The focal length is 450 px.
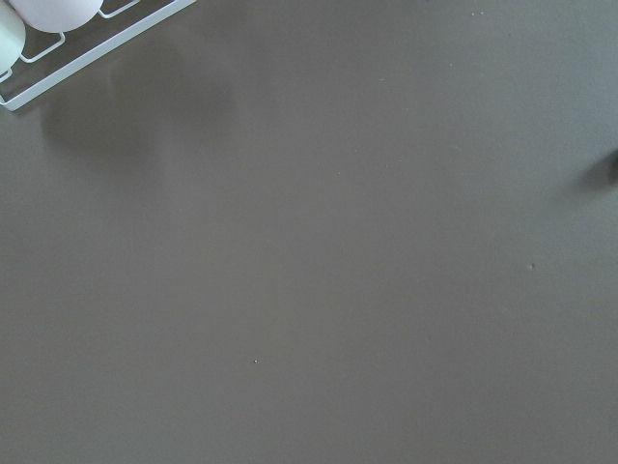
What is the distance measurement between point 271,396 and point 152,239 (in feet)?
0.61

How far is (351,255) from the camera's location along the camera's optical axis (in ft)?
1.42

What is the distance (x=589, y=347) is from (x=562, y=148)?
0.20 m

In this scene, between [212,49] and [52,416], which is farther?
[212,49]

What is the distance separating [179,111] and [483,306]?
0.35 metres

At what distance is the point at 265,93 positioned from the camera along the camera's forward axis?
17.86 inches

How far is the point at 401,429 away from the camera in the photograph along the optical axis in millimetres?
410

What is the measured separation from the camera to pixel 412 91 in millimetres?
460

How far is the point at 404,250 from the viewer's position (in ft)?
1.43

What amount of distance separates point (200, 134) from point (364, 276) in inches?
8.38

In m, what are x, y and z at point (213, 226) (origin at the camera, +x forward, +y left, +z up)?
(0.431, 0.092, 0.008)

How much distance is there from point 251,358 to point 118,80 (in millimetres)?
304

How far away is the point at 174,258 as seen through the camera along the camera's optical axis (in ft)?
1.40

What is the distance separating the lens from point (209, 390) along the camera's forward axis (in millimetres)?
409

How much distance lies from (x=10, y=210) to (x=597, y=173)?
1.898ft

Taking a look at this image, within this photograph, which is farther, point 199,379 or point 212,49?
point 212,49

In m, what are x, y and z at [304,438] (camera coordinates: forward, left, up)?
(0.406, 0.004, -0.184)

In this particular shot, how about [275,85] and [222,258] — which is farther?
[275,85]

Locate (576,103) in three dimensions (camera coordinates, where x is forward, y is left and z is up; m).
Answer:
(0.465, -0.278, 0.136)

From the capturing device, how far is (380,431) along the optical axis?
409 millimetres

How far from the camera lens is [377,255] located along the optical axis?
433 mm
